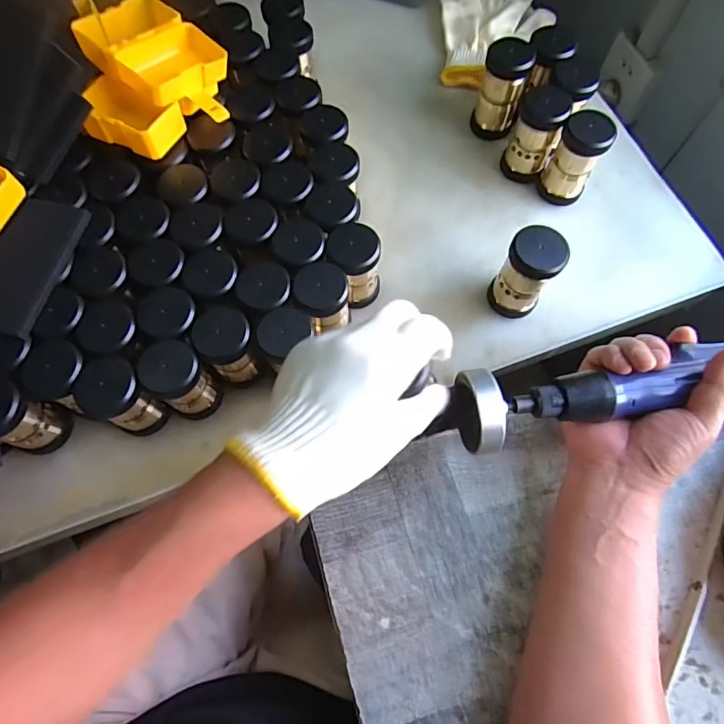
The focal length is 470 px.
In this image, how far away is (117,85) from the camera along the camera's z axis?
43.3 cm

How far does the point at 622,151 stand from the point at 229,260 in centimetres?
43.2

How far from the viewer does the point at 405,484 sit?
39.6cm

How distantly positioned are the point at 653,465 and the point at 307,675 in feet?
1.23

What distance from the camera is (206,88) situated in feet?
1.40

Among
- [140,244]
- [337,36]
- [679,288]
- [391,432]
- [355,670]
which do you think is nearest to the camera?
[391,432]

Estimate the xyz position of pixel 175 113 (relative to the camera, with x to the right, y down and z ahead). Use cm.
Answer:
(-16.3, -21.8, 41.7)

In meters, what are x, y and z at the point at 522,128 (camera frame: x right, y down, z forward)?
(0.154, -0.225, 0.457)

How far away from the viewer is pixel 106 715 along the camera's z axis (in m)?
0.40

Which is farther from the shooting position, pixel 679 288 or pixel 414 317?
pixel 679 288

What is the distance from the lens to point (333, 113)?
1.452 ft

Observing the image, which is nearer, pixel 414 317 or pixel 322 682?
pixel 414 317

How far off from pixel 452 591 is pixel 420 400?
0.523 ft

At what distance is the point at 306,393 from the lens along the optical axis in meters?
0.29

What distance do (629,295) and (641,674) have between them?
322 millimetres

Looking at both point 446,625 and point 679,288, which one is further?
point 679,288

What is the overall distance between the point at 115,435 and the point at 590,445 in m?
0.39

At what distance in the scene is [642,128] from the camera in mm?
676

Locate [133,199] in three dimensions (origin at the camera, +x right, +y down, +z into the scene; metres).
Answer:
(-0.200, -0.142, 0.415)

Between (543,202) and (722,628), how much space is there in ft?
1.33

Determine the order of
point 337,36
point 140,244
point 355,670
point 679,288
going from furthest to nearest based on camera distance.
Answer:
point 337,36 > point 679,288 > point 140,244 > point 355,670

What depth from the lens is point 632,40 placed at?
63.1 centimetres

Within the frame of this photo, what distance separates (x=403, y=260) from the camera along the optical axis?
473 millimetres
